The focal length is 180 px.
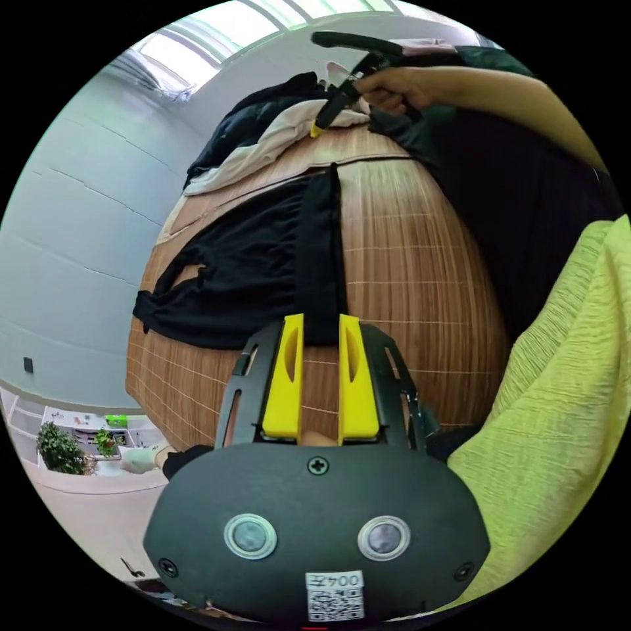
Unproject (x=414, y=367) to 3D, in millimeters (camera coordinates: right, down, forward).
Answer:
(145, 73, 257)

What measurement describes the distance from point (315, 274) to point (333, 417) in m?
0.257

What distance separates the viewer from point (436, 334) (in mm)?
252

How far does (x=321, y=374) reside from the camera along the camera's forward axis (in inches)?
12.03

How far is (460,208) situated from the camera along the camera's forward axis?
0.254m

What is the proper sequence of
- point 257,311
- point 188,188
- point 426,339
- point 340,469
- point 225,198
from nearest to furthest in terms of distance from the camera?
point 340,469 → point 426,339 → point 257,311 → point 225,198 → point 188,188

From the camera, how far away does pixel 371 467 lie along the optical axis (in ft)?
0.145

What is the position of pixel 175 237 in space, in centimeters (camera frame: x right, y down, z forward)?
(-75.4, -43.2, 74.6)

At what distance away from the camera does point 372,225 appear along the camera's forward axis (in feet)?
1.065

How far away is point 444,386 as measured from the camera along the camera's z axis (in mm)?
234

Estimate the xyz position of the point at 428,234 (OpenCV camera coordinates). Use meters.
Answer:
(0.196, -0.153, 0.281)

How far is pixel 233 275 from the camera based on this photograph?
440 mm

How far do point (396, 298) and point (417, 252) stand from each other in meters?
0.093

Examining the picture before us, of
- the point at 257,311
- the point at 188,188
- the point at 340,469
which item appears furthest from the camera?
the point at 188,188

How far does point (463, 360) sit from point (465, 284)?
121mm

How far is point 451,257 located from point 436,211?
0.104m

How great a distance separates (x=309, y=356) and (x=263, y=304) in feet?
0.498

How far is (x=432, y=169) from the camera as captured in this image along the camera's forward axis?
284 millimetres

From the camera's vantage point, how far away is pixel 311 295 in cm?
34.1

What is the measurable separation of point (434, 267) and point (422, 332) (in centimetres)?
11.4

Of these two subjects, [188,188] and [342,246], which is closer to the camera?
[342,246]

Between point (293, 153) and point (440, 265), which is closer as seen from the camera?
point (440, 265)

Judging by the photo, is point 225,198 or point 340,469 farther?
point 225,198
